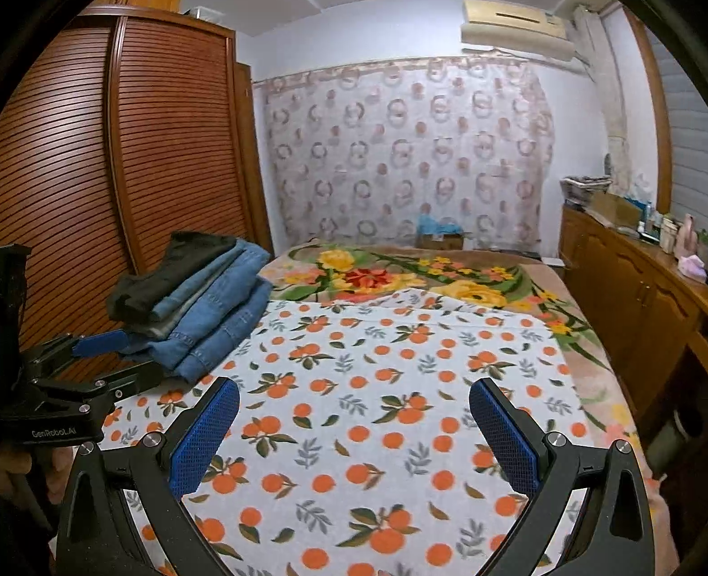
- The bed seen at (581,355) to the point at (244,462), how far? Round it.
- The distance is about 88 cm.
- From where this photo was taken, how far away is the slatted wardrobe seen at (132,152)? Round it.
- Depth: 72 cm.
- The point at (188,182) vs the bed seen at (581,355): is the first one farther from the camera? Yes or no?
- yes
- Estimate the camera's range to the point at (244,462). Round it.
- Somewhere near 24 cm.
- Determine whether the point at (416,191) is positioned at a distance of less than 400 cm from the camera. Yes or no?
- yes
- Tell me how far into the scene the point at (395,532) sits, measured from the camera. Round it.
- Approximately 17 cm.
